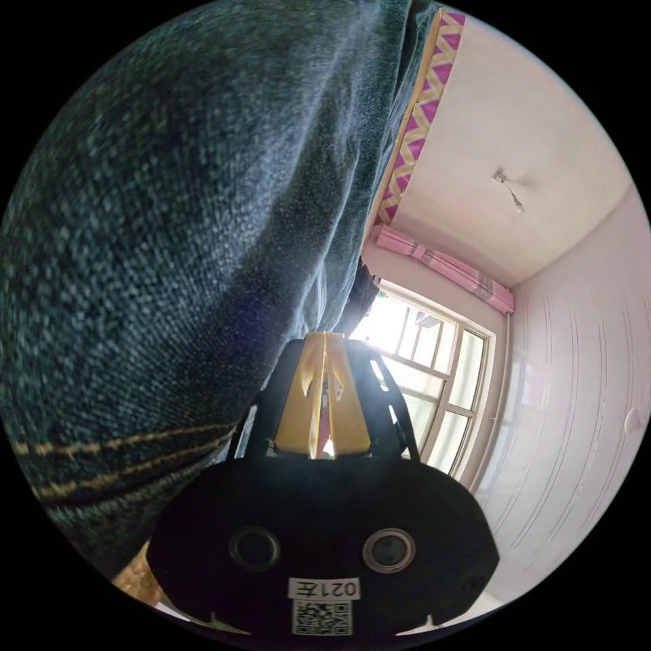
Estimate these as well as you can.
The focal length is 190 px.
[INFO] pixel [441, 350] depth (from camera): 2.3 m.
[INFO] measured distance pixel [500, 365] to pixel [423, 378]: 1.2 m.
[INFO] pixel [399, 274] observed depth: 2.3 m.
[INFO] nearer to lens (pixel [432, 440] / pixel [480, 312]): Pixel [432, 440].
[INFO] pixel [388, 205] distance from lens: 2.1 m.
